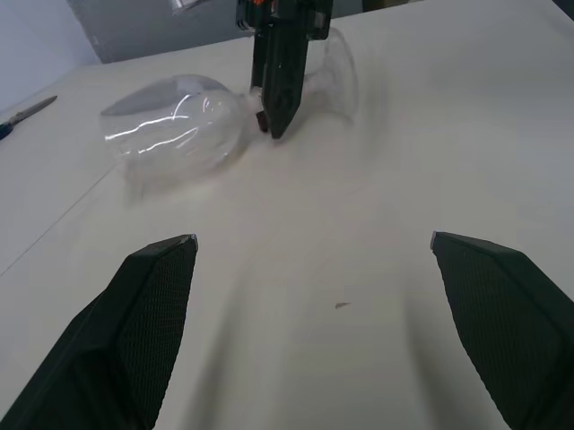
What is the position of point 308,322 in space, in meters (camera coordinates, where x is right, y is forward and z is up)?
(0.010, 0.148, -0.044)

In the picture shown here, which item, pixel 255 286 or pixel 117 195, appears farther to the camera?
pixel 117 195

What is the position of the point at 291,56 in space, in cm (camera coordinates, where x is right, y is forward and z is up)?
(0.5, 22.4, 10.3)

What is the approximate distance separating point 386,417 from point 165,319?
3.19 inches

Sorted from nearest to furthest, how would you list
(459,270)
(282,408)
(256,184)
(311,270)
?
(459,270), (282,408), (311,270), (256,184)

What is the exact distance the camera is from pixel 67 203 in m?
0.282

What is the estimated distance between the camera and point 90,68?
67.0 cm

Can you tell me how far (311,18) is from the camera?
216mm

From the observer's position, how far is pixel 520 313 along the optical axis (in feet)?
0.216

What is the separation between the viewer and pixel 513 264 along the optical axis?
72 mm

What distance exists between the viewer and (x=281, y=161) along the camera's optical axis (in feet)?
0.812

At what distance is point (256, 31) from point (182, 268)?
201 millimetres

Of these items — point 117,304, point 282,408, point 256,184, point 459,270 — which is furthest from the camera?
point 256,184

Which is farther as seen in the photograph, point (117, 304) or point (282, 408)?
point (282, 408)

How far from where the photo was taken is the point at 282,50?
22.1cm

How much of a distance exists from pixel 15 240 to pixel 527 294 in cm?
31.2

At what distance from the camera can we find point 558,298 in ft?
0.207

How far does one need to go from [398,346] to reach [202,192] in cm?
16.5

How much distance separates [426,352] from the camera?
0.126 m

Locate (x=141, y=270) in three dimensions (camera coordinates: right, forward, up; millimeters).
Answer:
(-30, 73, -11)

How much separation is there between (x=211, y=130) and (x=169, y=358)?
0.637 ft

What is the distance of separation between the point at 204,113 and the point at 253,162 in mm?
47

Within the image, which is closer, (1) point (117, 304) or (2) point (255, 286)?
(1) point (117, 304)
